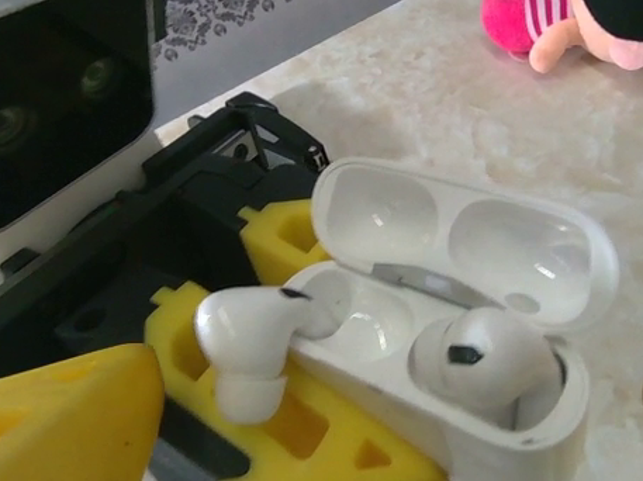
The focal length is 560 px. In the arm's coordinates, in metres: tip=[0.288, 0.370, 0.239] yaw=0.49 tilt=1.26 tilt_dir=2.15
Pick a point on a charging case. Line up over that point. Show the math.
Charging case: pixel (515, 453)
Going straight down, the gripper lands at: (405, 372)
Error right in the picture ≈ 0.017 m
Error up in the picture ≈ -0.016 m
Picture right, in the arm's axes = (cos(yaw), sin(yaw)) = (cos(0.49), sin(0.49)) = (0.882, 0.471)
Picture up, in the arm's axes = (-sin(yaw), cos(yaw)) = (-0.471, 0.882)
Move = error right × picture right + error up × picture up = 0.017 × (0.882, 0.471) + (-0.016) × (-0.471, 0.882) = (0.023, -0.006) m
Goal = tip + move = (0.288, 0.370) + (0.023, -0.006) = (0.311, 0.364) m
Distance to move = √(0.023² + (-0.006)²) = 0.024 m
Lined up already (within 0.02 m)? 0.024 ≥ 0.02, so no
